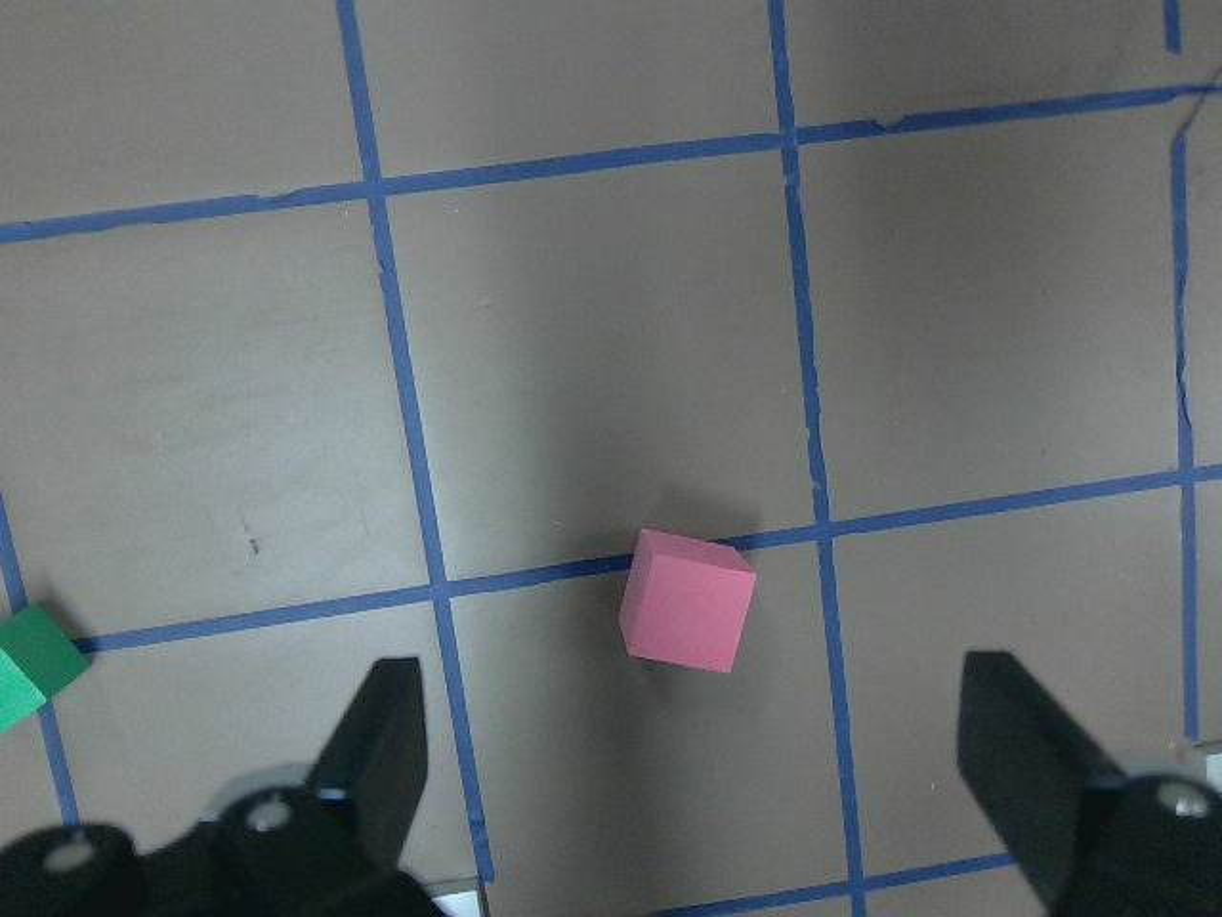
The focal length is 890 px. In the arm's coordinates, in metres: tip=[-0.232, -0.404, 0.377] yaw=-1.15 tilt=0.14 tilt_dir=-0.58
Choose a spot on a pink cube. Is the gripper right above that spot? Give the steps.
Pink cube: pixel (688, 602)
Spot straight below the gripper: (584, 440)
Offset right in the image ≈ 0.051 m
Offset up in the image ≈ -0.083 m
Image right, in the arm's axes = (cos(yaw), sin(yaw)) = (cos(-1.15), sin(-1.15)) = (0.408, -0.913)
Image up, in the arm's axes = (-sin(yaw), cos(yaw)) = (0.913, 0.408)
Move = offset right · image right + offset up · image up = 0.051 · (0.408, -0.913) + (-0.083) · (0.913, 0.408) = (-0.055, -0.080) m
Goal = tip + move = (-0.232, -0.404) + (-0.055, -0.080) = (-0.287, -0.484) m
Length of the move = √((-0.055)² + (-0.080)²) = 0.097 m
Lined up (within 0.02 m)? 0.097 ≥ 0.02, so no
